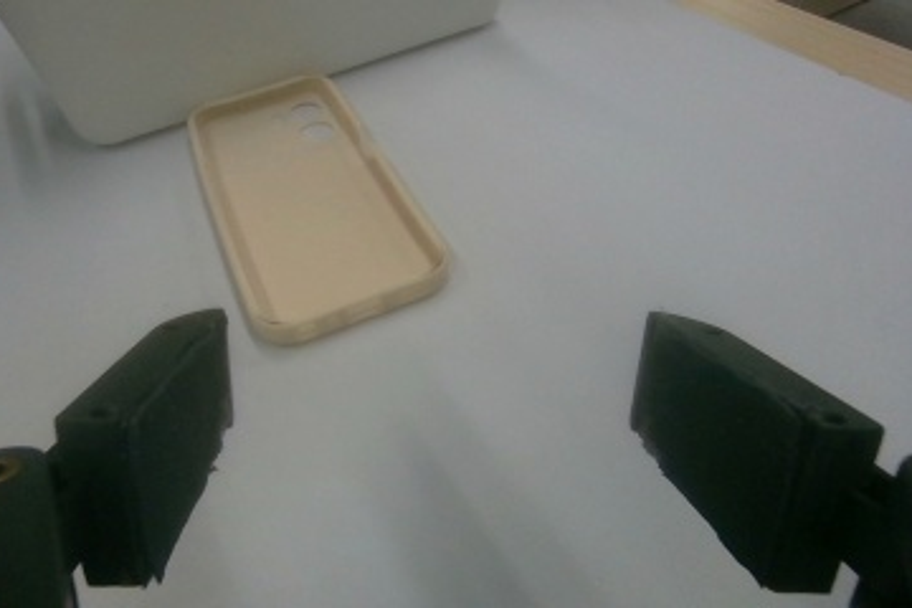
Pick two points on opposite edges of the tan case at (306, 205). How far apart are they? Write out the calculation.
True span ≈ 8.5 cm
Edges: (219, 238), (393, 174)
Apparent span = √((393 − 219)² + (238 − 174)²) = 185 px
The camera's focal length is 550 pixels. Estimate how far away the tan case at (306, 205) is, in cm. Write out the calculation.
Distance = focal length × true span / apparent span = 550 × 8.5 / 185 = 25.3 cm
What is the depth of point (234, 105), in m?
0.303
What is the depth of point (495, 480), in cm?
17.1
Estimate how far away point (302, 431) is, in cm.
18.6
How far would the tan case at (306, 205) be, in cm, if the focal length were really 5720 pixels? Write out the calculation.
Distance = focal length × true span / apparent span = 5720 × 8.5 / 185 = 262.8 cm
